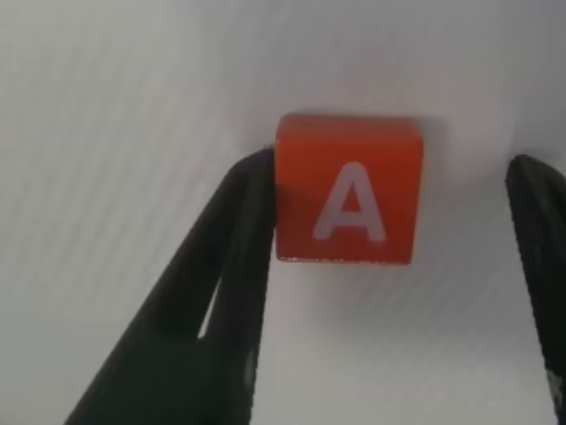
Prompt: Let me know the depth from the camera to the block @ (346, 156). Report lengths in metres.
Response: 0.110

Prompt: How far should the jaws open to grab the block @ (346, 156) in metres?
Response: 0.030

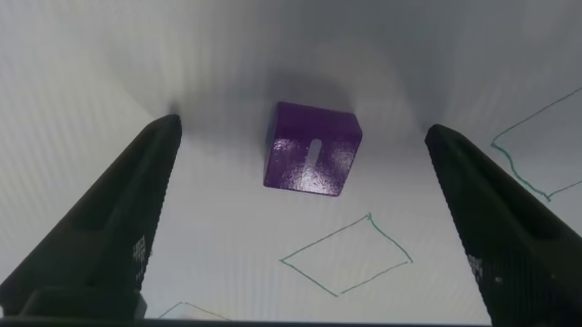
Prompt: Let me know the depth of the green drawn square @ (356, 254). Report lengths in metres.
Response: 0.169

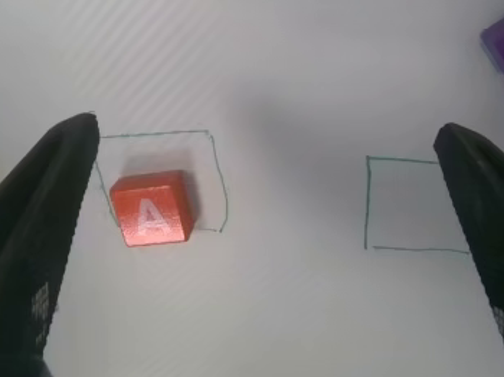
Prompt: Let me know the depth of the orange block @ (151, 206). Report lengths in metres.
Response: 0.203

